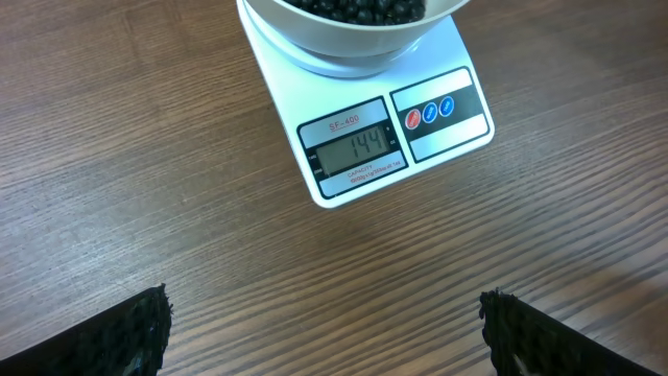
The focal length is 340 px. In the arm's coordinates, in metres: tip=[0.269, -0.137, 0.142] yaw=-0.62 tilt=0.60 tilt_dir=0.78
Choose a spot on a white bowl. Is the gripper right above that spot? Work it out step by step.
White bowl: at (332, 38)
Spot straight below the gripper: (309, 263)
Error right in the picture ≈ 0.006 m
Error up in the picture ≈ 0.121 m
Picture right, in the arm's axes = (cos(yaw), sin(yaw)) = (cos(-0.62), sin(-0.62)) = (0.814, -0.581)
Picture up, in the arm's axes = (-sin(yaw), cos(yaw)) = (0.581, 0.814)
Move = error right × picture right + error up × picture up = 0.006 × (0.814, -0.581) + 0.121 × (0.581, 0.814) = (0.075, 0.095) m
New position = tip + move = (0.269, -0.137) + (0.075, 0.095) = (0.344, -0.042) m
Length of the move = √(0.075² + 0.095²) = 0.121 m
Lined up (within 0.02 m)? 0.121 ≥ 0.02, so no
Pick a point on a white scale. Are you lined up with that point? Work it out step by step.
White scale: at (379, 125)
Spot straight below the gripper: (309, 263)
Error right in the picture ≈ 0.048 m
Error up in the picture ≈ 0.098 m
Picture right, in the arm's axes = (cos(yaw), sin(yaw)) = (cos(-0.62), sin(-0.62)) = (0.814, -0.581)
Picture up, in the arm's axes = (-sin(yaw), cos(yaw)) = (0.581, 0.814)
Move = error right × picture right + error up × picture up = 0.048 × (0.814, -0.581) + 0.098 × (0.581, 0.814) = (0.096, 0.052) m
New position = tip + move = (0.269, -0.137) + (0.096, 0.052) = (0.365, -0.085) m
Length of the move = √(0.096² + 0.052²) = 0.109 m
Lined up (within 0.02 m)? 0.109 ≥ 0.02, so no
